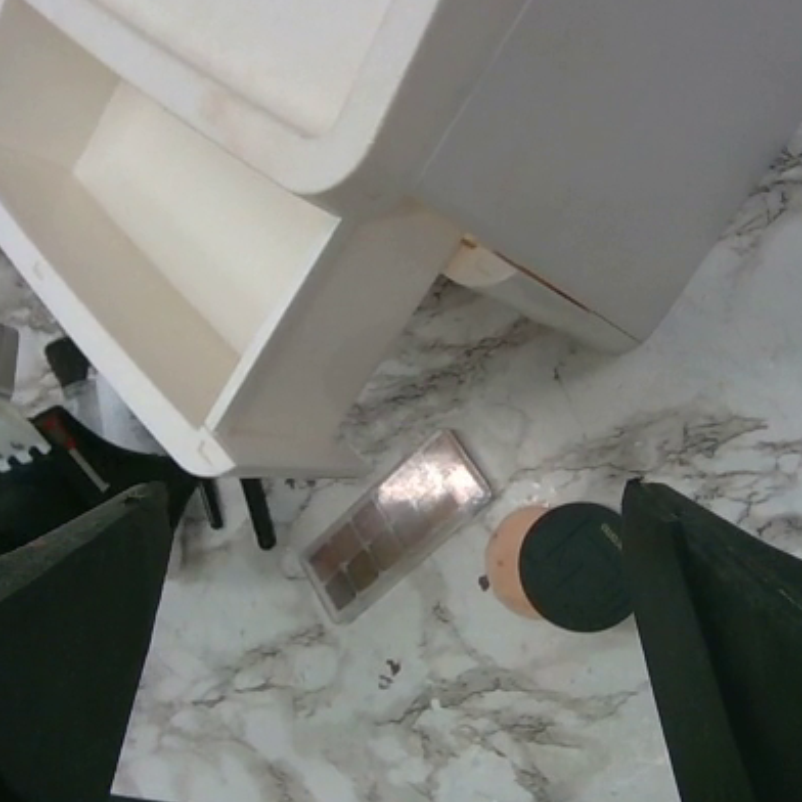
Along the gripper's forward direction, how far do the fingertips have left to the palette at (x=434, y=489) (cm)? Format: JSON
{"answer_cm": 17.8}
